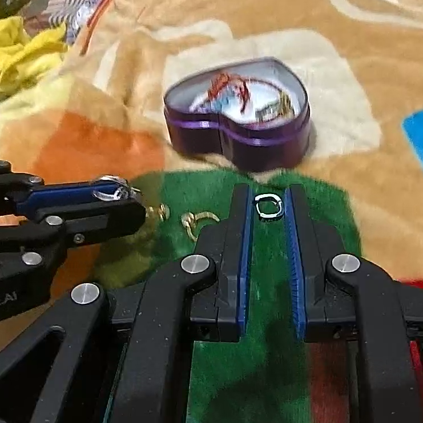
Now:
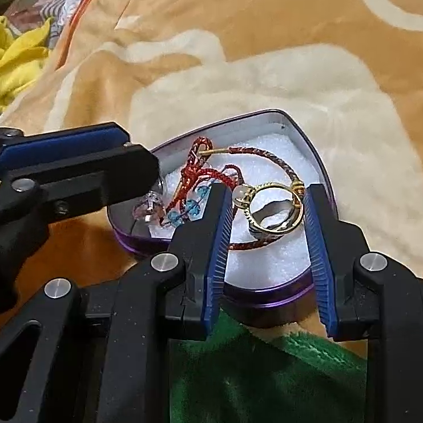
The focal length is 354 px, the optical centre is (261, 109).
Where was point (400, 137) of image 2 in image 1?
[352, 80]
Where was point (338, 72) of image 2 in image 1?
[311, 45]
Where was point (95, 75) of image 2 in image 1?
[134, 45]
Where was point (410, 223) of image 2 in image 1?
[357, 124]
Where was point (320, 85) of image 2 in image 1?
[299, 53]
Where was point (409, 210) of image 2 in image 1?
[357, 118]
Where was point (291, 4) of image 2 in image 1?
[280, 3]
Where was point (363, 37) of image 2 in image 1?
[330, 24]
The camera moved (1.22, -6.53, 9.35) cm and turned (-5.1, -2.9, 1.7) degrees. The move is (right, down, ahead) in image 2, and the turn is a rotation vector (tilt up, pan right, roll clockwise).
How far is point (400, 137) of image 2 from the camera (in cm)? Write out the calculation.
In image 1: (352, 80)
Lens distortion: too large to triangulate
Depth by eye ≈ 17.9 cm
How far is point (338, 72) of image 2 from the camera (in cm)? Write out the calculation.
In image 1: (311, 45)
Lens distortion: small
Corrected for the turn = (311, 45) rotated by (5.1, 2.9, -1.7) degrees = (328, 9)
Disparity in y = 9 - 72 = -63 px
Pixels from centre = 9 - 109 = -100 px
Depth = (focal length · move down - pixels from centre · move ahead) / disparity = (354 · (-6.53) - (-100) · 9.35) / (-63) = (-2311.62 - (-935)) / (-63) = -1376.62 / (-63) = 21.9 cm
